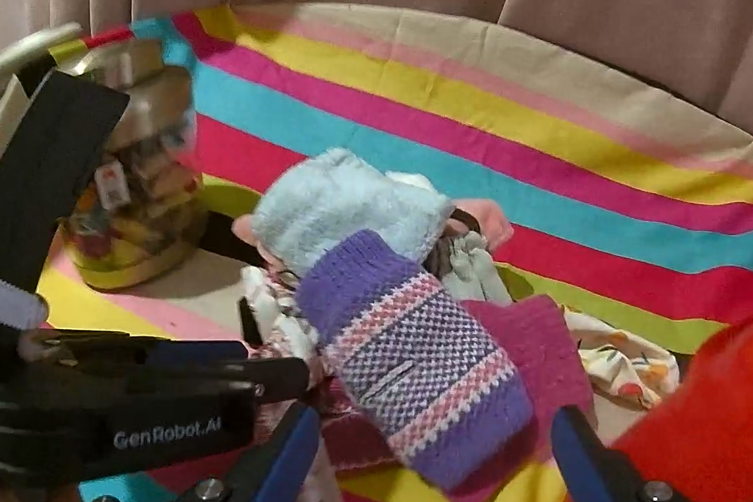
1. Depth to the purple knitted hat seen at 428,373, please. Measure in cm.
About 18.5 centimeters
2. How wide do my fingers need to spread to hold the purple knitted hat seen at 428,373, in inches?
About 2.7 inches
